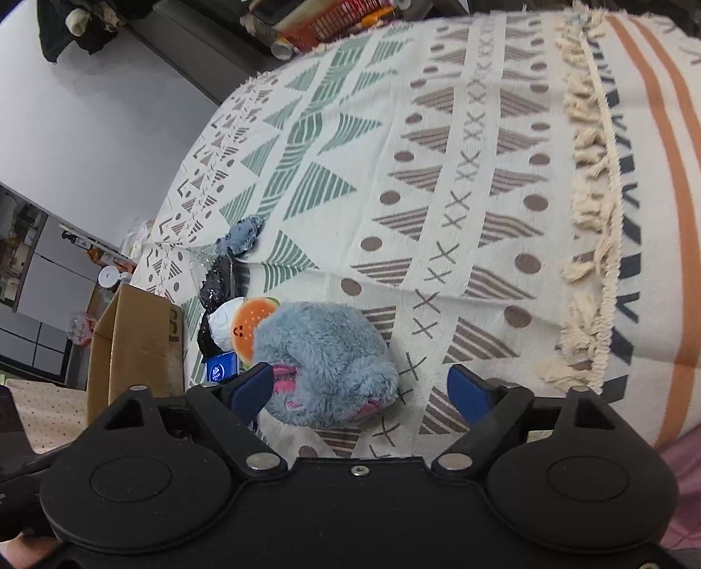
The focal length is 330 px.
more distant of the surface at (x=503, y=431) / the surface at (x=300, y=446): The surface at (x=300, y=446).
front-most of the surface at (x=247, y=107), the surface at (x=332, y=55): The surface at (x=332, y=55).
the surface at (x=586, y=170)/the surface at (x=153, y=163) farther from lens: The surface at (x=153, y=163).
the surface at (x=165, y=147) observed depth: 1281 millimeters.
